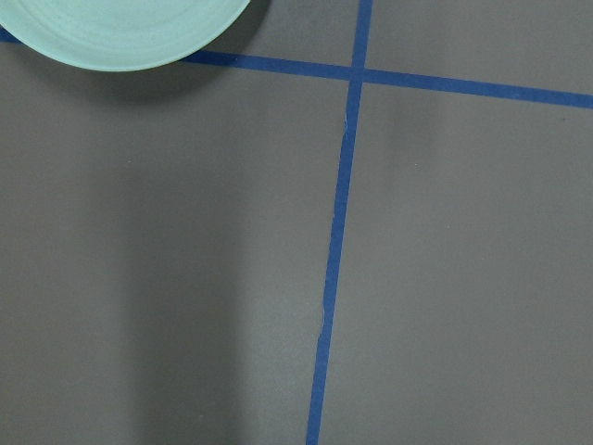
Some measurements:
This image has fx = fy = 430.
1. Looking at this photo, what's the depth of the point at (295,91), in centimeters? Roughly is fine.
The estimated depth of the point at (295,91) from the camera is 34 cm.
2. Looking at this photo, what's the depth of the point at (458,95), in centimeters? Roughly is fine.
The estimated depth of the point at (458,95) from the camera is 34 cm.
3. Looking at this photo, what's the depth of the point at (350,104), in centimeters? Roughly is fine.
The estimated depth of the point at (350,104) from the camera is 34 cm.
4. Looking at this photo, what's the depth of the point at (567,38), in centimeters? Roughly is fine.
The estimated depth of the point at (567,38) from the camera is 34 cm.
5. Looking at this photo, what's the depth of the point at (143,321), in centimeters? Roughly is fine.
The estimated depth of the point at (143,321) from the camera is 35 cm.
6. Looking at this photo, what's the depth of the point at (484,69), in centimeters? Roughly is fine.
The estimated depth of the point at (484,69) from the camera is 34 cm.
